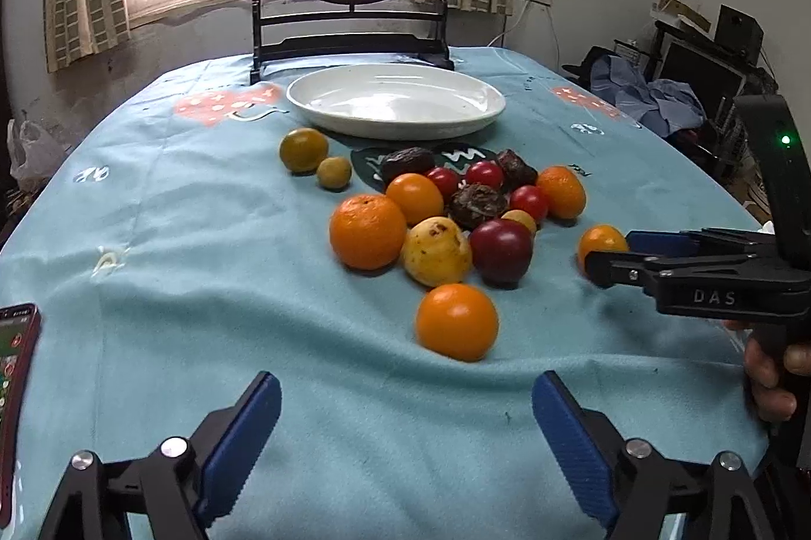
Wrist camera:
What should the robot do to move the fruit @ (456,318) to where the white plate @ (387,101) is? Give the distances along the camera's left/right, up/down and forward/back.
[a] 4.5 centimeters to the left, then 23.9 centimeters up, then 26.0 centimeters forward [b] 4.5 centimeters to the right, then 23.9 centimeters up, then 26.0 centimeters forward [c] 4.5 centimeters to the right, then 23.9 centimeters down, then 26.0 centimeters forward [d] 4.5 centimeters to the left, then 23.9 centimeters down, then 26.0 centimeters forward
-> a
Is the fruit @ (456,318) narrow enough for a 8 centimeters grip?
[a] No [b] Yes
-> b
